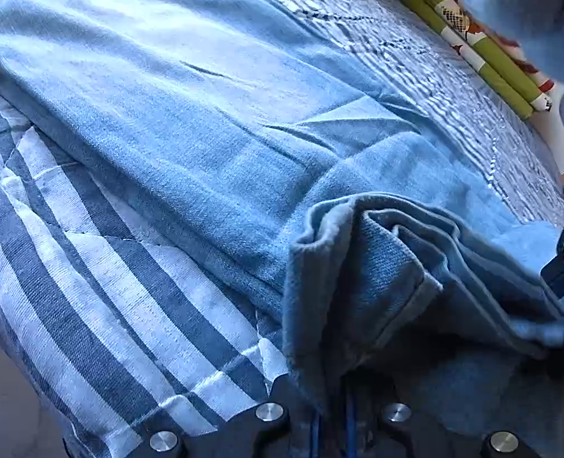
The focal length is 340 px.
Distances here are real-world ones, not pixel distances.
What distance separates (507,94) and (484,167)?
1.138 m

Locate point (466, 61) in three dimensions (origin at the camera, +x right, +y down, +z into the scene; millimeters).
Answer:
(718, -708, 1147)

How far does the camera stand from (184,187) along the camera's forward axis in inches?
4.55

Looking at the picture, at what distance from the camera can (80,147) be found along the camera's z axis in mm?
110

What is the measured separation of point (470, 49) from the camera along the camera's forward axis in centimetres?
112.0

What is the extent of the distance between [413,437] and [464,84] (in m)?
0.719

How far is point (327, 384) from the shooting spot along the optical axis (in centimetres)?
8.7

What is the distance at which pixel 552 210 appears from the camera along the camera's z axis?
0.444 meters

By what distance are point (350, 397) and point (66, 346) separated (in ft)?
0.264

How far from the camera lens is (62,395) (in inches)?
2.90

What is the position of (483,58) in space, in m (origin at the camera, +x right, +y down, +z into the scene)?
(0.779, -0.722, 1.107)

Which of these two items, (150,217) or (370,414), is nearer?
(370,414)

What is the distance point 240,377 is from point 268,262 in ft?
0.123

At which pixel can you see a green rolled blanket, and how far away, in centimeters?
(470, 55), 112.6 centimeters

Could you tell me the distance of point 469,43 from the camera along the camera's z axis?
1.111 meters

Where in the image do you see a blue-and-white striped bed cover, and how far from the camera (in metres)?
(81, 288), 0.090 metres

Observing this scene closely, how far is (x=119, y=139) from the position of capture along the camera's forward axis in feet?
0.378

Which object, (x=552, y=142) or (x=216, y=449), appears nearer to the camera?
(x=216, y=449)

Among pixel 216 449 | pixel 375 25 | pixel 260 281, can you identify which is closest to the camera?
pixel 216 449
